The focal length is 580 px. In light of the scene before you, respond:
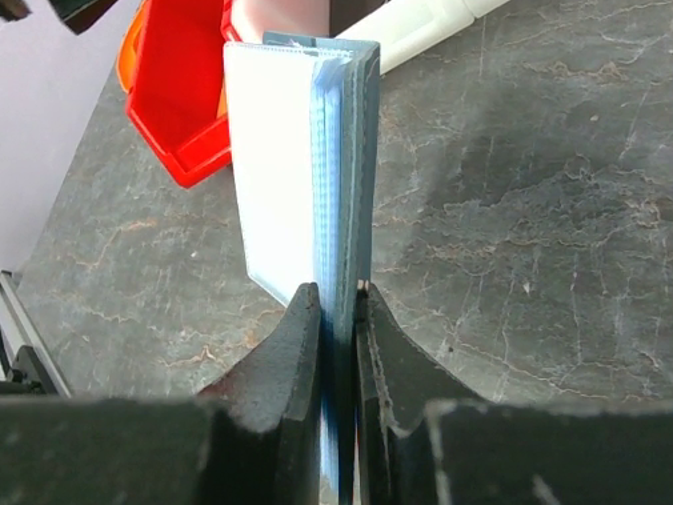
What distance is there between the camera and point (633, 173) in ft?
0.71

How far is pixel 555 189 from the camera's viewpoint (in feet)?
0.78

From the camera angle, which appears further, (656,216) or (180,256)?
(180,256)

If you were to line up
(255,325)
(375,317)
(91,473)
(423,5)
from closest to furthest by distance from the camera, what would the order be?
(91,473) < (375,317) < (423,5) < (255,325)

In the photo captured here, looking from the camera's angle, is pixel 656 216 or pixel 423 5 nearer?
pixel 656 216

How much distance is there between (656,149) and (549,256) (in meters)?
0.06

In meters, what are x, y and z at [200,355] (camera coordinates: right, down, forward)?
(-0.090, 0.068, 0.387)

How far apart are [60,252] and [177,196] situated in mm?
237

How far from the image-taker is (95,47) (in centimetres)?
75.4

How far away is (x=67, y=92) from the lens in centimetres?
74.9

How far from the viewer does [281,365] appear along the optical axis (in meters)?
0.09

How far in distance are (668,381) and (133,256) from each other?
42.5 centimetres

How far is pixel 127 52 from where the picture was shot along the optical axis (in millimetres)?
593

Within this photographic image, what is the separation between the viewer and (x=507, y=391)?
0.23 meters

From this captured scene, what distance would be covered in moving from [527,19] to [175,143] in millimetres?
248

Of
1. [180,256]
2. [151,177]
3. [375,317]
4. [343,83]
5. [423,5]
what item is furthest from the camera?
[151,177]

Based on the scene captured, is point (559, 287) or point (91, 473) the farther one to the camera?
point (559, 287)

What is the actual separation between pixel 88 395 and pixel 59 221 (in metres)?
0.26

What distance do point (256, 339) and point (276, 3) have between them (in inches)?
7.91

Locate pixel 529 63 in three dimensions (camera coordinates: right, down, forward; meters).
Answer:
(0.091, -0.089, 0.264)

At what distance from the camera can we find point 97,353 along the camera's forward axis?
49.8 cm

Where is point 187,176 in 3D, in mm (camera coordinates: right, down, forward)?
(-103, -53, 400)

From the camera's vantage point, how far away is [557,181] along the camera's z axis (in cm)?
23.8
